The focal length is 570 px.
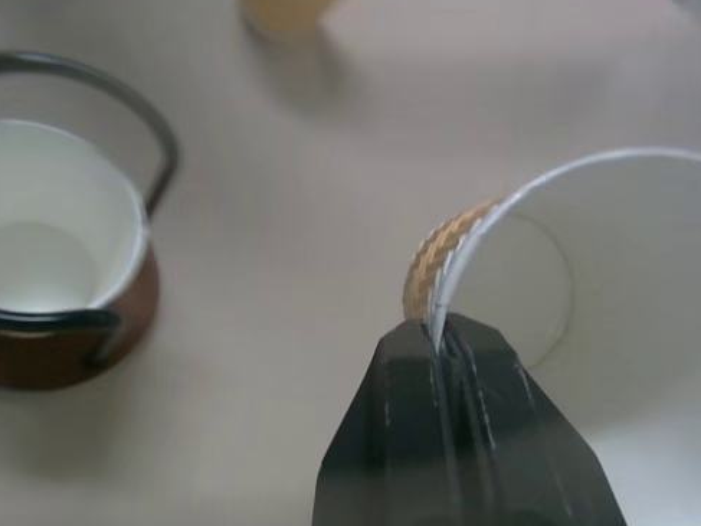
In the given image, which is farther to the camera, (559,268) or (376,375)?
(559,268)

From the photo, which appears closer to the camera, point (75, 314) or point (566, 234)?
point (566, 234)

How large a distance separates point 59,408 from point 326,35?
0.293 m

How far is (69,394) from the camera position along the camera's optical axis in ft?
0.900

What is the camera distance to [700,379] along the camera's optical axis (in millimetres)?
111

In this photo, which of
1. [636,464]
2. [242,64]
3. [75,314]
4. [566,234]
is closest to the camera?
[636,464]

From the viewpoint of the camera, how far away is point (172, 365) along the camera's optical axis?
30.0 centimetres

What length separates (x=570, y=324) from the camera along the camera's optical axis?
0.156 m

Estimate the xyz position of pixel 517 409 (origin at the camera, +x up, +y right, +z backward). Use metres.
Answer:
(-0.017, 0.020, -0.066)

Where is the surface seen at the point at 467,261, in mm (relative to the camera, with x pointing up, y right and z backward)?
(0, 18, -87)

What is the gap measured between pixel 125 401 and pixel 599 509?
0.269 metres

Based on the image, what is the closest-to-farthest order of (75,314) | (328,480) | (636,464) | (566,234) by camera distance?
(328,480)
(636,464)
(566,234)
(75,314)

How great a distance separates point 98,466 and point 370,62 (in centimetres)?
31.7

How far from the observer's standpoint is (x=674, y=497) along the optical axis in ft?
0.317

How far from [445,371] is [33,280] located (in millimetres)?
260

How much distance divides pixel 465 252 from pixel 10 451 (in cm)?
25.7

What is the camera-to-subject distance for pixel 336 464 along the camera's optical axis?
64mm

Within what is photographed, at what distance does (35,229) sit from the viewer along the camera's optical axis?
283 millimetres

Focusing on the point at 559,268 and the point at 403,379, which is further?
the point at 559,268

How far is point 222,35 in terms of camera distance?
36.6 cm

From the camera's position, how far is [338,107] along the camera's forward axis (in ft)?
1.301

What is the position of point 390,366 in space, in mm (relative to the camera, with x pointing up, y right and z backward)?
(-13, 5, -73)
